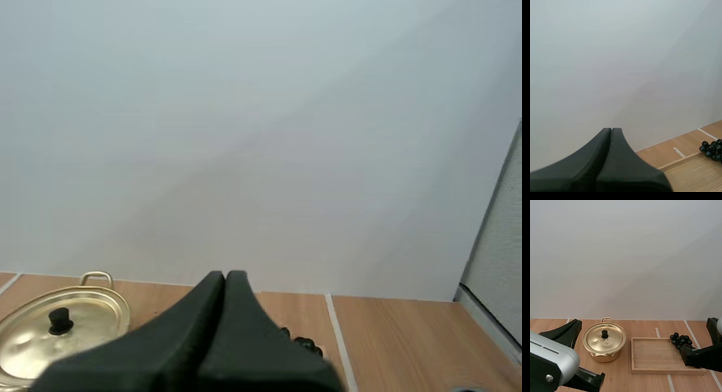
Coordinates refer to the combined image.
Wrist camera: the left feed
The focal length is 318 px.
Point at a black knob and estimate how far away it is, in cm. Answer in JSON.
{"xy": [59, 320], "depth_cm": 40.2}
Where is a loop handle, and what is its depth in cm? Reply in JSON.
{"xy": [96, 278], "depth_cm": 62.4}
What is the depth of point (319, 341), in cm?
51.7
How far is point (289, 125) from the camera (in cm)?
50.0
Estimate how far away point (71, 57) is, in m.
0.46
